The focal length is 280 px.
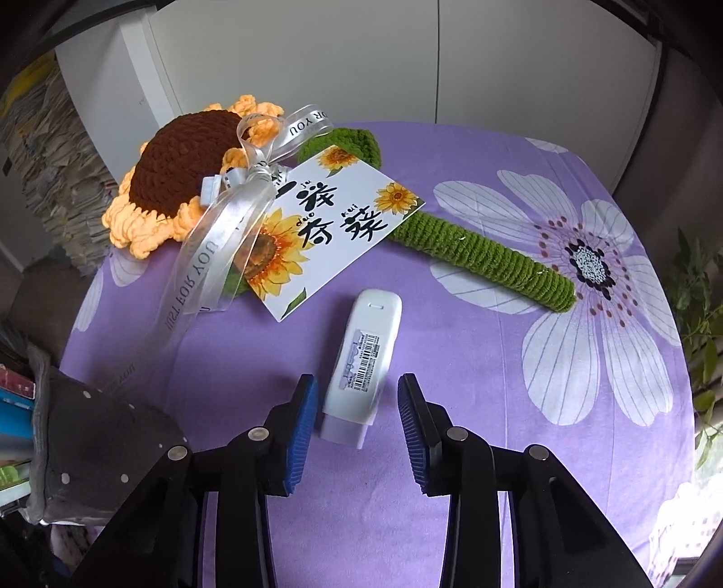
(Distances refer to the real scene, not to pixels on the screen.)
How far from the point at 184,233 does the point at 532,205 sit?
11.20 inches

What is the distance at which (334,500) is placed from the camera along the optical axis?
0.354ft

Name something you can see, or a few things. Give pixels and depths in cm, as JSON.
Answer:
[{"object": "card", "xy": [335, 231], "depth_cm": 15.4}, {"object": "white stick", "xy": [362, 369], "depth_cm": 12.3}]

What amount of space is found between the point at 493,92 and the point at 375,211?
47.2cm

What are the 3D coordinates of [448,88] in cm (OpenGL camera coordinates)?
(16.5, 40.4, -37.3)

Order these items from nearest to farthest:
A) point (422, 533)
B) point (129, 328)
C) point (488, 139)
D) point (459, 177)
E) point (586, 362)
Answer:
point (422, 533), point (586, 362), point (129, 328), point (459, 177), point (488, 139)

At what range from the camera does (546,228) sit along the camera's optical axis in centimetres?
17.9

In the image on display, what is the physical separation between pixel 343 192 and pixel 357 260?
45mm

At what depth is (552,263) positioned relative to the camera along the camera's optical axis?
0.164m

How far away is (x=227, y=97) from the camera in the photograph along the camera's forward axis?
0.386 metres

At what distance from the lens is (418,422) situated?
0.283ft

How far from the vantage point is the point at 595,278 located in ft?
0.508

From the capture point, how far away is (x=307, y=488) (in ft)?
0.365

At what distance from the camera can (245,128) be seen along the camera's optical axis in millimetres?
159

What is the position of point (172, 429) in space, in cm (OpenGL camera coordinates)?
(-10.9, -7.0, -12.6)

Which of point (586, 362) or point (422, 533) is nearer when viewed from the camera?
point (422, 533)

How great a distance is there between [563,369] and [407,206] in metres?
0.134

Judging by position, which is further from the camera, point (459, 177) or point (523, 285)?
point (459, 177)
